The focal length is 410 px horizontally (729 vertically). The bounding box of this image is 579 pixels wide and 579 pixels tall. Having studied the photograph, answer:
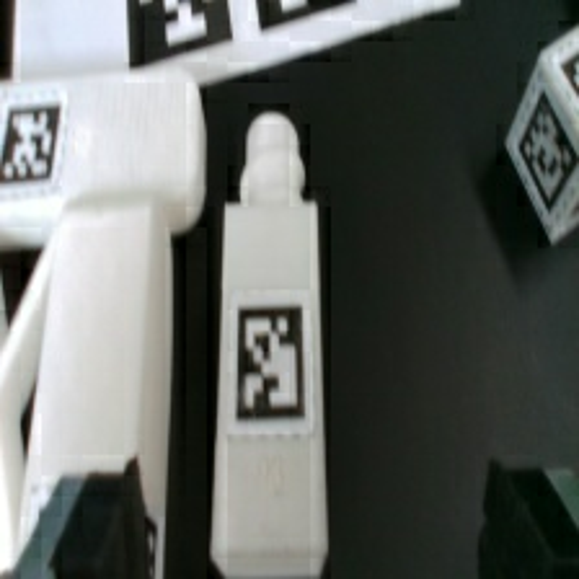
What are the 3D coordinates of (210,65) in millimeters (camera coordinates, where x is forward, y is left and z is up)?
(189, 38, 57)

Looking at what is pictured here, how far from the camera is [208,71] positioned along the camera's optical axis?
18.9cm

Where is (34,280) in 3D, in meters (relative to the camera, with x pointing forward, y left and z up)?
(0.139, 0.088, 0.001)

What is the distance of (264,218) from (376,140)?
2.73 inches

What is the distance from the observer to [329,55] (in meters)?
0.193

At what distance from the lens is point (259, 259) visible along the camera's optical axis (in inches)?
5.20

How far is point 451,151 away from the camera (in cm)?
18.0

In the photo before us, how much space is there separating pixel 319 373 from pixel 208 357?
53mm

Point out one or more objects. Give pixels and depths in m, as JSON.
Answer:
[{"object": "white post", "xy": [267, 363], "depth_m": 0.123}, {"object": "tagged cube", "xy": [549, 143], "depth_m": 0.158}]

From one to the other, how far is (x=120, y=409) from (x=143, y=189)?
0.049 meters

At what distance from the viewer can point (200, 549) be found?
0.453 ft

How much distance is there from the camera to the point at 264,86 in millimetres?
188

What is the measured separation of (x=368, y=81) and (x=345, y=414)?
91mm

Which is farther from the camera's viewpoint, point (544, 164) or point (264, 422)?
point (544, 164)

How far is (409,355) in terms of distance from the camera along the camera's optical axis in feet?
0.512

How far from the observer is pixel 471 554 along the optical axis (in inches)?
5.42

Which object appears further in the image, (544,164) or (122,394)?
(544,164)

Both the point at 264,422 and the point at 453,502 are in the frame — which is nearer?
the point at 264,422
